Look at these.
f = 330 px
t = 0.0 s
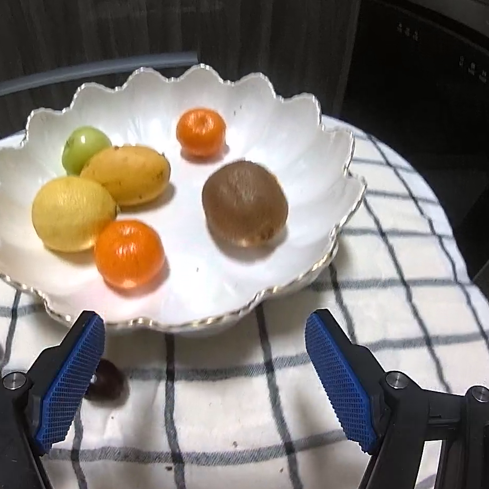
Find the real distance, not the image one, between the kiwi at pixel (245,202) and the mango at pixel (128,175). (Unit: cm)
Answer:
9.4 centimeters
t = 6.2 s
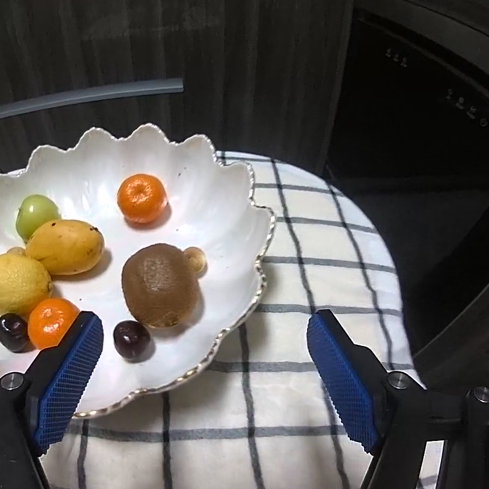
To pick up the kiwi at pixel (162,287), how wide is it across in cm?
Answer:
5.5 centimeters
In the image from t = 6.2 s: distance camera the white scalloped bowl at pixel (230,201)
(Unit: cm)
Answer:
28.7 centimeters
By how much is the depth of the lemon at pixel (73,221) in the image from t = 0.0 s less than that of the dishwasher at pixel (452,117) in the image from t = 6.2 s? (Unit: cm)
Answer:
16.3 centimeters
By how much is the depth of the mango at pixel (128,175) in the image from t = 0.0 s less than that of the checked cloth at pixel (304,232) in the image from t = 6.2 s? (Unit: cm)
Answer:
7.8 centimeters
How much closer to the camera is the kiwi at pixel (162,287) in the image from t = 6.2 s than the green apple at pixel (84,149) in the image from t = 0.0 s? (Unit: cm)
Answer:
4.2 centimeters
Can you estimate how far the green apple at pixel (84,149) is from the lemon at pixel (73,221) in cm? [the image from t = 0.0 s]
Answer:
8.7 centimeters
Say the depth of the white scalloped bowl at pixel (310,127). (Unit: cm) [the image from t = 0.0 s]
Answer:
26.4 centimeters
